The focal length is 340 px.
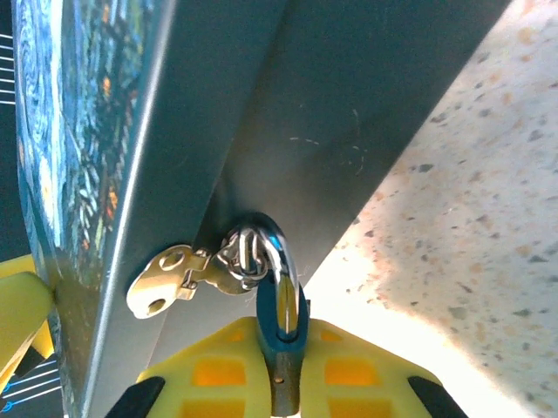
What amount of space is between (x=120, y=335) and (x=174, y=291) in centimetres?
1.9

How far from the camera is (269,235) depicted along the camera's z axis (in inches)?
2.63

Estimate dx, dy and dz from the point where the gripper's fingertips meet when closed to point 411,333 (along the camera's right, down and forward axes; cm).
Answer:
(3.7, 0.1, 0.6)

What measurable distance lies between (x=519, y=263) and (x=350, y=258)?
48 mm

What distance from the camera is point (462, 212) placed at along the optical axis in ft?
0.282

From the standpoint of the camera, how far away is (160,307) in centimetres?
7.4

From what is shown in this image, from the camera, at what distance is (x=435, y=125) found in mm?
89

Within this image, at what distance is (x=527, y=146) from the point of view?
74 mm

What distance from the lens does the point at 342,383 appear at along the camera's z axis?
2.59 inches

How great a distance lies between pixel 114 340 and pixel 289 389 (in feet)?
0.136

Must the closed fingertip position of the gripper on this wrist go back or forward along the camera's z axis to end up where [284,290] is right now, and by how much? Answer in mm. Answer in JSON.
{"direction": "back", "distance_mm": 26}

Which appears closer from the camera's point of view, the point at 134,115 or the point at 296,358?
the point at 134,115

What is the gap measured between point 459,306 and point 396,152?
0.143ft

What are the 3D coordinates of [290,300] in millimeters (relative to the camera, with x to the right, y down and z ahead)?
(2, 17, 67)

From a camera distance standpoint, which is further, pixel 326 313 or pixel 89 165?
pixel 326 313

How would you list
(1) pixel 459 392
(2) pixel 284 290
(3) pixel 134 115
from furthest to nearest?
1. (1) pixel 459 392
2. (2) pixel 284 290
3. (3) pixel 134 115

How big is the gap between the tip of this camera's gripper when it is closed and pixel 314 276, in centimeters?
3.7

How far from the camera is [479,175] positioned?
0.270 ft

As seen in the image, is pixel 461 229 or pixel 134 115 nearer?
pixel 134 115

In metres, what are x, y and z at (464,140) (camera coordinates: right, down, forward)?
(0.046, -0.018, 0.084)

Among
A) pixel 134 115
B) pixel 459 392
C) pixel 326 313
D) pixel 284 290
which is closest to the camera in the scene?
pixel 134 115

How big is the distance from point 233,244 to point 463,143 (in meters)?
0.062

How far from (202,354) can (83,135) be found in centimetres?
5.1

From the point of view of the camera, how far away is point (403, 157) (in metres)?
0.097

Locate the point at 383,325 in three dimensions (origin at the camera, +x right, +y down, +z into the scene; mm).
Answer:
(32, 35, 106)

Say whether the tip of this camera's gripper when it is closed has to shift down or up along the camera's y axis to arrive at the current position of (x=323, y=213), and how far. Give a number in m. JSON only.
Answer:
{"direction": "up", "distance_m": 0.034}

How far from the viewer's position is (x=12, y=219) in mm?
600
